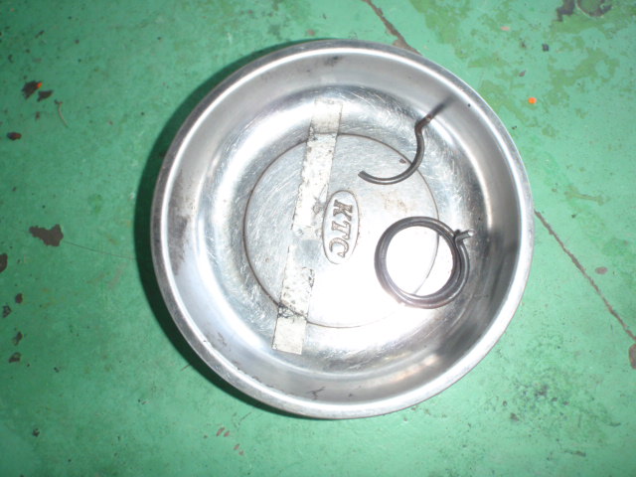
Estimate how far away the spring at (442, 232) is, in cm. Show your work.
Opposite edges: (373, 262), (469, 262)
Physical size ≈ 4.1 cm
Size in pixels = 469 - 373 = 96 px
Focal length ≈ 510 px
Depth = focal length × physical size / size in pixels = 510 × 4.1 / 96 = 21.8 cm
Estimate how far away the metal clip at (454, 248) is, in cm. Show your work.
Opposite edges: (373, 262), (469, 262)
Physical size ≈ 4.1 cm
Size in pixels = 469 - 373 = 96 px
Depth = focal length × physical size / size in pixels = 510 × 4.1 / 96 = 21.8 cm
